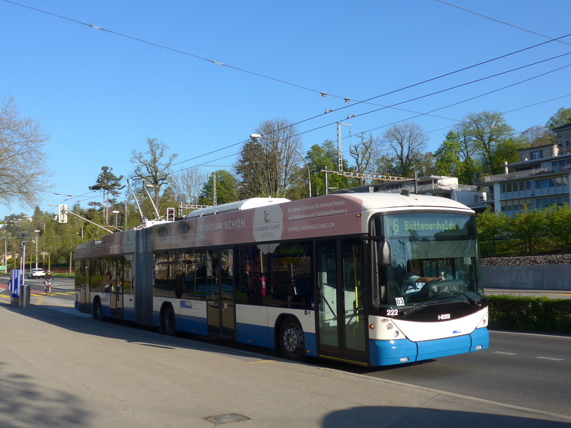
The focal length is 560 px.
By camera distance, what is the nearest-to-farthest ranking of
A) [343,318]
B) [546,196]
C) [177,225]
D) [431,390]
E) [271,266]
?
[431,390]
[343,318]
[271,266]
[177,225]
[546,196]

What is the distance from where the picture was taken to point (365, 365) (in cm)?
902

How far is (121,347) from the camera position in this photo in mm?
12523

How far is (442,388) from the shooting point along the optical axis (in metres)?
8.06

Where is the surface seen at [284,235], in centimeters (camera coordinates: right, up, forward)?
(-2, -41, 1089)

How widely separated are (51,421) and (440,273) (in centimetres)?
593

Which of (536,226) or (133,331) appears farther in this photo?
(536,226)

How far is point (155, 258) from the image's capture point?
53.6 ft

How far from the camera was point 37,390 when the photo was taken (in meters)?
7.87

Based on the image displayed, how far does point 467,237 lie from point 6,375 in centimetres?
793

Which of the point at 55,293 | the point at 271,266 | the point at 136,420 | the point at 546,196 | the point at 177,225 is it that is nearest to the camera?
the point at 136,420

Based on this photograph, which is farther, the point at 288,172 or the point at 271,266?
the point at 288,172

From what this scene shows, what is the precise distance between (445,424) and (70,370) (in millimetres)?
6415

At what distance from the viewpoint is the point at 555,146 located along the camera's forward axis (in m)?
74.9

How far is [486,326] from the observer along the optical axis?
950 centimetres

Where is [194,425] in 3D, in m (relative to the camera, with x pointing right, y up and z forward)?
(-0.98, -2.27, 6.05)

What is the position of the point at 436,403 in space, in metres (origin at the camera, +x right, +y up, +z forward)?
(1.81, -2.28, 6.77)

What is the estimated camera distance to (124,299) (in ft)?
60.7

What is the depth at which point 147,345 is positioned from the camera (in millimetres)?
13062

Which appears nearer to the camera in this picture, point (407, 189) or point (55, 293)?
point (407, 189)

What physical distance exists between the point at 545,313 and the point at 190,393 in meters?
10.4

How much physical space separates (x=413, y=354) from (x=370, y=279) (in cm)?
130

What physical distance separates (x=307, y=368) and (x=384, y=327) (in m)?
1.72
